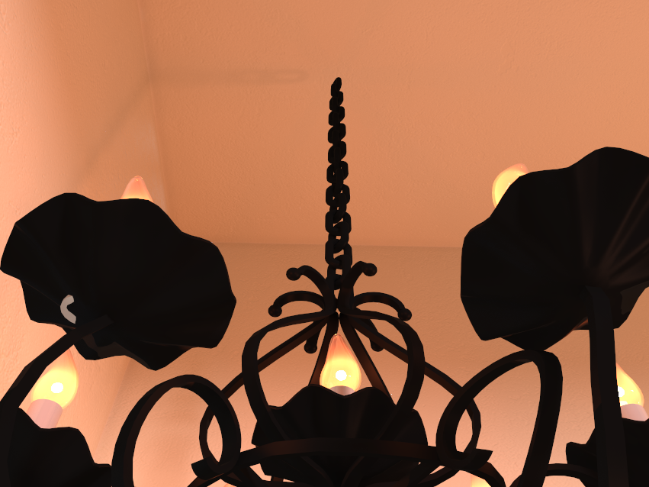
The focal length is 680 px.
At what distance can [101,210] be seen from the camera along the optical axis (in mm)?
371

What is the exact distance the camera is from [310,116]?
135 centimetres

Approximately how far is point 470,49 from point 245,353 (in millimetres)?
944

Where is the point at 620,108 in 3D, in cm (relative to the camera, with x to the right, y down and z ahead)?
(58, -27, 133)

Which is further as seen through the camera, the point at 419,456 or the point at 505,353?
the point at 505,353

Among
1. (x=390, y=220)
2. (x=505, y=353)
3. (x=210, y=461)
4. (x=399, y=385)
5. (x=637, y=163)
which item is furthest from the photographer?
(x=390, y=220)

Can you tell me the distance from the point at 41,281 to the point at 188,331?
0.29 ft

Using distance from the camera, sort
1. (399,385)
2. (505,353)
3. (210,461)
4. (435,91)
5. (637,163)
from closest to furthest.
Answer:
(637,163), (210,461), (399,385), (505,353), (435,91)

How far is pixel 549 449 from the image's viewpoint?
12.4 inches

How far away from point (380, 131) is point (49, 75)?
2.28 feet

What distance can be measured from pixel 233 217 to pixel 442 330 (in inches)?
20.6

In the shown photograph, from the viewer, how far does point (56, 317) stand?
406 mm

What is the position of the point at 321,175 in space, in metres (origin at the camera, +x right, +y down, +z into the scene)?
(-0.01, -0.14, 1.43)

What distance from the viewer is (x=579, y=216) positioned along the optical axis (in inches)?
13.7

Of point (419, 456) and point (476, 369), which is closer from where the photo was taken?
point (419, 456)

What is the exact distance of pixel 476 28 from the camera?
1246 mm

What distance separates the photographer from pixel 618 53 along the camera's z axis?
4.16ft

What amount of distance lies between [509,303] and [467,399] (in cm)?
7

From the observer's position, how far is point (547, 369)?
1.13 feet

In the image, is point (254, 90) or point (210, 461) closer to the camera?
point (210, 461)

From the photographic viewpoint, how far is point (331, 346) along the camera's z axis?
0.61 metres

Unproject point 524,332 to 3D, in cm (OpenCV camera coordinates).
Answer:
(12, 5, 40)

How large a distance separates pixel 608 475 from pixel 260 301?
111cm
